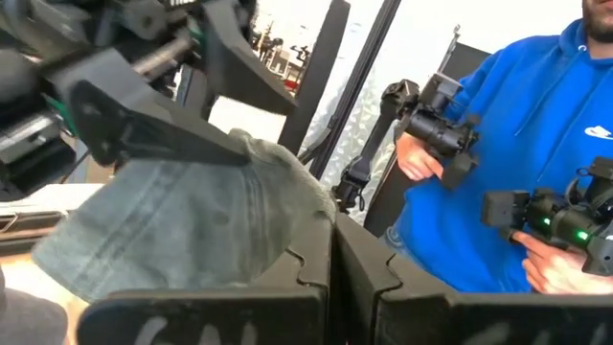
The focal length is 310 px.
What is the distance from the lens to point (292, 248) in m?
0.077

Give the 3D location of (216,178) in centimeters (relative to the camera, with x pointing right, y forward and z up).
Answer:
(-4.7, 16.0, -0.2)

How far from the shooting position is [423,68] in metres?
2.490

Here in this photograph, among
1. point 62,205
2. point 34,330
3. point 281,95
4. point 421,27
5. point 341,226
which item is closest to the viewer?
point 341,226

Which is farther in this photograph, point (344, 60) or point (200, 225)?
point (344, 60)

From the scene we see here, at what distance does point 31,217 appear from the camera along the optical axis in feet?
1.632

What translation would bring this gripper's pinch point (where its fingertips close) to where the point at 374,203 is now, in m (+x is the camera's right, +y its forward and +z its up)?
(0.578, 2.693, -0.238)

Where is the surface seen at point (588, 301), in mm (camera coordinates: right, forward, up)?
(32, 36, -15)

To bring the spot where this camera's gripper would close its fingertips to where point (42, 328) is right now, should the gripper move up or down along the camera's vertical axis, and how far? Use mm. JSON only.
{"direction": "down", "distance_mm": 149}

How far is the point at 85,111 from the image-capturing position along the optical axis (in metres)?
0.140

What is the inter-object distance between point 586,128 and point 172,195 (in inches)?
25.48

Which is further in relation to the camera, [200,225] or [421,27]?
[421,27]

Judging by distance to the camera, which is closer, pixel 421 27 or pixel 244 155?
pixel 244 155

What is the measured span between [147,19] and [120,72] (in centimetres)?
5.1

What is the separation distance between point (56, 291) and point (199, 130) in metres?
0.438

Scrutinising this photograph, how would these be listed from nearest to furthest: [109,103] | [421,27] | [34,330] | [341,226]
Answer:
[341,226]
[109,103]
[34,330]
[421,27]

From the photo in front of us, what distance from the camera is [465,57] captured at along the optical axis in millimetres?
2265

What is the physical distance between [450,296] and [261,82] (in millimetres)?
170

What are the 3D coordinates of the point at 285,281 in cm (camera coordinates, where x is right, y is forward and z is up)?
(-0.5, 6.1, -2.1)

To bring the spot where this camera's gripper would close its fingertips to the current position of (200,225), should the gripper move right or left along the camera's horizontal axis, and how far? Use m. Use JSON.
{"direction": "left", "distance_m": 0.065}

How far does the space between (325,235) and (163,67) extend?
6.17 inches

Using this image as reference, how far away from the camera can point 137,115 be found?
0.144 metres

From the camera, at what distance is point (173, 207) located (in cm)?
15.9

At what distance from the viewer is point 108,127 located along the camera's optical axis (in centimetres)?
14.8

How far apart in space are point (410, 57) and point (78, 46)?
2.713m

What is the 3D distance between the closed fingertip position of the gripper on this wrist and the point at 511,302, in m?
0.076

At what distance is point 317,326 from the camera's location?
0.036 meters
